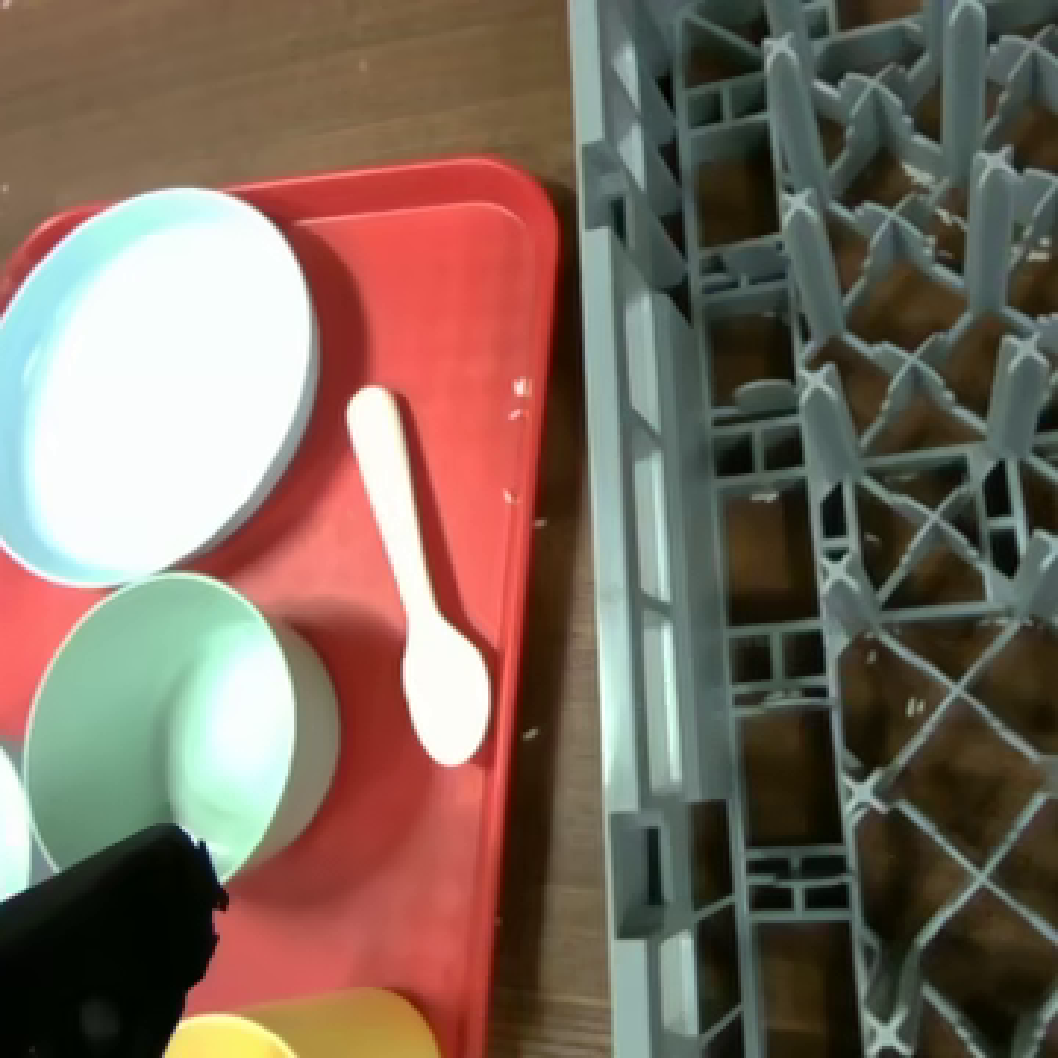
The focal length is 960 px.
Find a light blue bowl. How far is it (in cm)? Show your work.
Location: (151, 357)
Edges: (27, 565), (260, 215)
Apparent span = sqrt((260 - 27)^2 + (565 - 215)^2) = 420 px
True span: about 18.4 cm
Distance from the camera = focal length * true span / apparent span = 960 * 18.4 / 420 = 42.1 cm
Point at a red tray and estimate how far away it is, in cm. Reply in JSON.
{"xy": [424, 239], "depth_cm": 40.9}
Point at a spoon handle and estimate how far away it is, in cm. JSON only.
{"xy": [374, 421], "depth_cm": 38.7}
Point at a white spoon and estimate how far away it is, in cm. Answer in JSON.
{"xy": [445, 671], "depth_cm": 35.1}
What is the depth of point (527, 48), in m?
0.42
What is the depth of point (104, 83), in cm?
49.9
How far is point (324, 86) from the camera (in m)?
0.45
